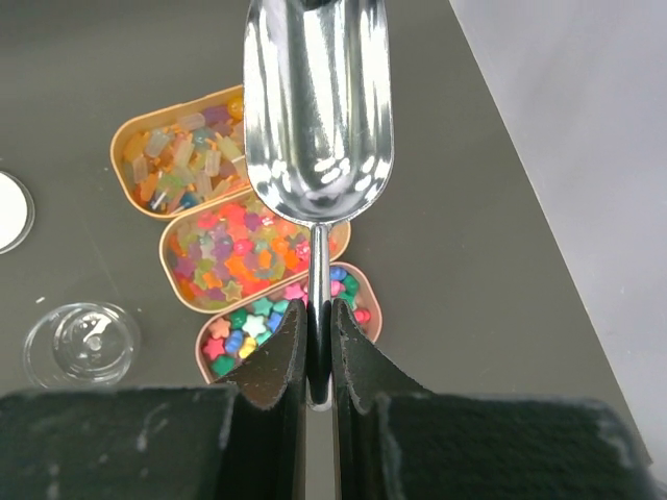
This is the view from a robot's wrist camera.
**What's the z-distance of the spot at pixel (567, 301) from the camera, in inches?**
22.0 in

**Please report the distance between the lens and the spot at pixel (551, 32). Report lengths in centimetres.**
44.4 cm

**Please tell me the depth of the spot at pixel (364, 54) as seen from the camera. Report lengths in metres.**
0.155 m

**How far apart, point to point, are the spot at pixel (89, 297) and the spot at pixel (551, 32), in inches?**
22.2 in

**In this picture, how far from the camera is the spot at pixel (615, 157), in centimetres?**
44.3 cm

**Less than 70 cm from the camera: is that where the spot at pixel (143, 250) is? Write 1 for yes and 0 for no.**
1

